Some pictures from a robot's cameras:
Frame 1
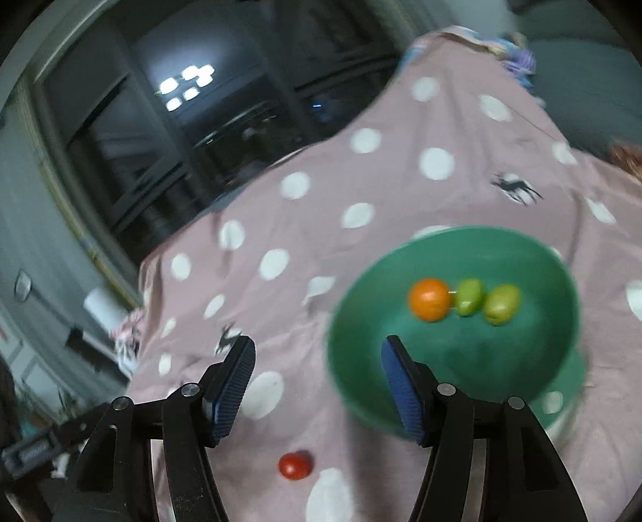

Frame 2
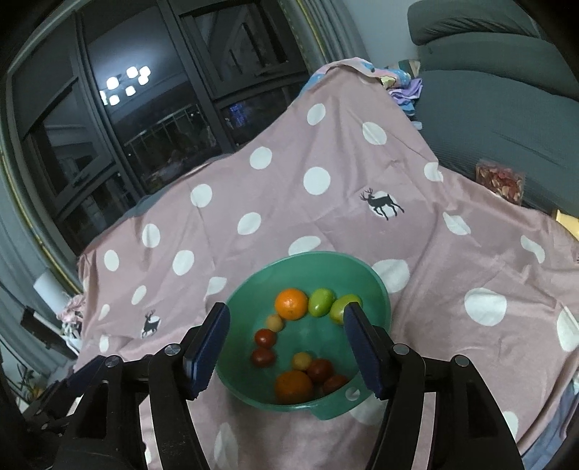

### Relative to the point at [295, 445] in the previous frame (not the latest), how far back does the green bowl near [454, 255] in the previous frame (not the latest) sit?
39 mm

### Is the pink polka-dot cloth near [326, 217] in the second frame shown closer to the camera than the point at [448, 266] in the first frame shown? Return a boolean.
false

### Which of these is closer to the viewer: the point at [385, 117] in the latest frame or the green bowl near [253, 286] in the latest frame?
the green bowl near [253, 286] in the latest frame

